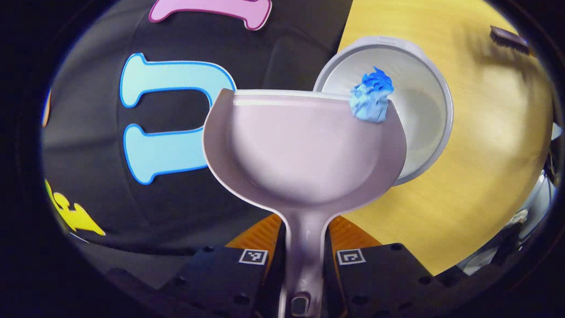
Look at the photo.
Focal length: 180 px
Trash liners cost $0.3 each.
Could you estimate how far the dustpan at (302, 151) is from the camera? Answer in millimetres. Roughly is fine. Reply in plain English.
Relative to the camera, the dustpan at (302, 151) sits at a depth of 167 mm.
Can you tell how far pixel (297, 255) is from the camera? Answer in millimetres. Roughly is fine. Reply in plain English.
The z-distance from the camera to pixel (297, 255) is 100 mm.
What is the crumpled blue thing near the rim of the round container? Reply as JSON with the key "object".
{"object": "crumpled piece of blue paper or wrapper"}
how far the dustpan at (302, 151) from pixel (297, 255)
Answer in millimetres. Roughly is fine. Reply in plain English.
The segment joining the dustpan at (302, 151) and pixel (297, 255) has a length of 106 mm.
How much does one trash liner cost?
$0.3
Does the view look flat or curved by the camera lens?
Curved, like a fisheye view
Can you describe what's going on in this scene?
A gripper holds a pale pinkish dustpan by its handle over a table, next to a round whitish container with a crumpled blue scrap by the dustpan's edge. The surface is part black and part yellowish wood, with colourful letter-like shapes lying on the black side.
Could you check which is nearer to the camera, pixel (274, 265) or pixel (296, 155)? Reply in plain English.
In the comparison between pixel (274, 265) and pixel (296, 155), the closer to the camera is pixel (274, 265).
